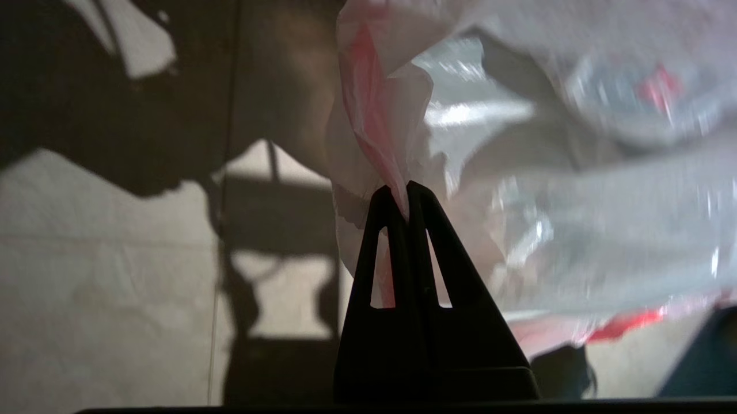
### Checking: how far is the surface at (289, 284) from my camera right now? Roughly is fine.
43 cm

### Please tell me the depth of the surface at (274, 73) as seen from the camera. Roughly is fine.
33 cm

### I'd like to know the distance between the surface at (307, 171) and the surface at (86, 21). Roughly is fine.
21 cm

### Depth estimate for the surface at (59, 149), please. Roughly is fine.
31 cm

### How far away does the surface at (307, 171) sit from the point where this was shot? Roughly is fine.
37 cm

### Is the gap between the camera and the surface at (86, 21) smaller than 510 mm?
yes

